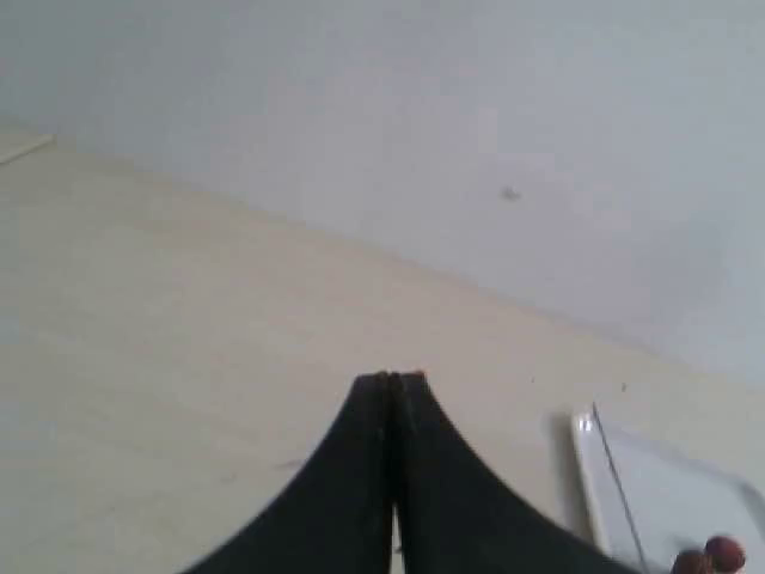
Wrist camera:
[request] Work out how far left or right the date @ <722, 553> is from the claw.
[reply] Right: 24.3 centimeters
[request] How much more forward travel do the fingers need to be level with the skewer @ <620, 490>?
[reply] About 28.1 centimeters
[request] Right or left: which way to slide the gripper toward the skewer @ <620, 490>?
[reply] Right
